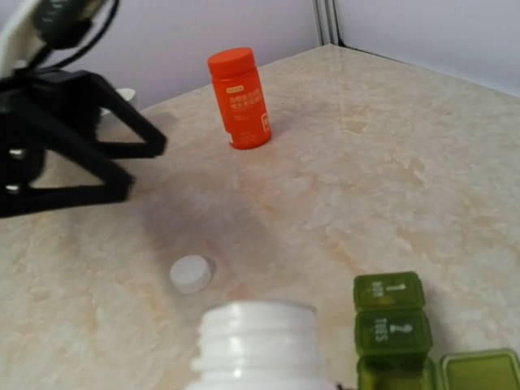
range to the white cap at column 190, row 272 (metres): 0.307
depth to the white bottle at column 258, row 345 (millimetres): 75
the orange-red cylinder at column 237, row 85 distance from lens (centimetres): 43.6
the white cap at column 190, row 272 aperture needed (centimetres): 3.0
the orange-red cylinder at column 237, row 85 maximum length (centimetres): 11.3
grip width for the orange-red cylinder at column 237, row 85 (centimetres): 5.1
